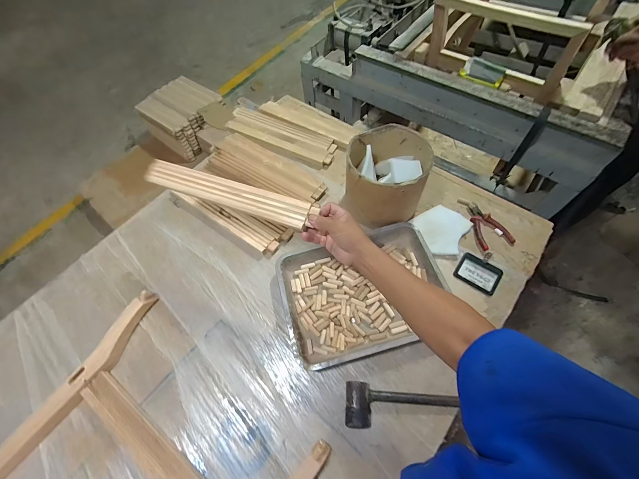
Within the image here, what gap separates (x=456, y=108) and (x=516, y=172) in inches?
17.95

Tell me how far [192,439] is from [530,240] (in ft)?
3.114

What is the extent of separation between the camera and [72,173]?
208.3 cm

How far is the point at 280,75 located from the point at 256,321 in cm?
227.1

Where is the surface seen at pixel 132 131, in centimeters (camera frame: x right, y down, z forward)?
(-145.7, -83.7, 227.8)

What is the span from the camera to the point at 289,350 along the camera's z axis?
0.693m

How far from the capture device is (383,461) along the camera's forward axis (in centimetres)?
58.2

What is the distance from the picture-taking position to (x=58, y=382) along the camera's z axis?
689mm

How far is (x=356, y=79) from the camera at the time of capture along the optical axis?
1249mm

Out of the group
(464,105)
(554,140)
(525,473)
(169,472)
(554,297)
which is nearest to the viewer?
(525,473)

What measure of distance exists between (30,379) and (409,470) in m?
0.861

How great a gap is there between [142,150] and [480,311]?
2.142 meters

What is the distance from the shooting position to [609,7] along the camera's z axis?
109.6 centimetres

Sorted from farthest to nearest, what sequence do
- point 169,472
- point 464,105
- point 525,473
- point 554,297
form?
point 554,297 > point 464,105 > point 169,472 > point 525,473

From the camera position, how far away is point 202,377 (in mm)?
672

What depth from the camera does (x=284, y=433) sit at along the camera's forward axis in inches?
24.18

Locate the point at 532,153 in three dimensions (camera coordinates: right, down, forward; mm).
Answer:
(736, -298, 1012)

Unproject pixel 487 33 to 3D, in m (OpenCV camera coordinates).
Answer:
(1.044, -1.287, 1.825)

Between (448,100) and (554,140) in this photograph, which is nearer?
(554,140)

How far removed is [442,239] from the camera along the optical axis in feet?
2.654

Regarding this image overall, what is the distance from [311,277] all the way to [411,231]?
0.294m

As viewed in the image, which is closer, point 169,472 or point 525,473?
point 525,473
